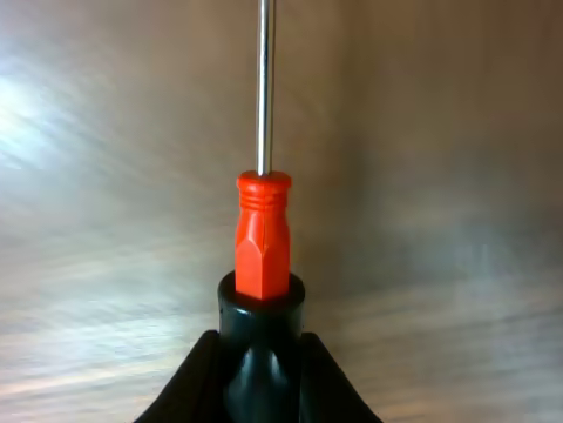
[INFO] proximity winner point (36, 244) vs point (304, 380): point (304, 380)
[INFO] proximity winner point (26, 348) vs point (90, 33): point (90, 33)
[INFO] proximity winner the red-handled screwdriver at pixel (264, 240) vs point (250, 150): the red-handled screwdriver at pixel (264, 240)
[INFO] proximity winner point (136, 38) vs point (121, 266): point (136, 38)
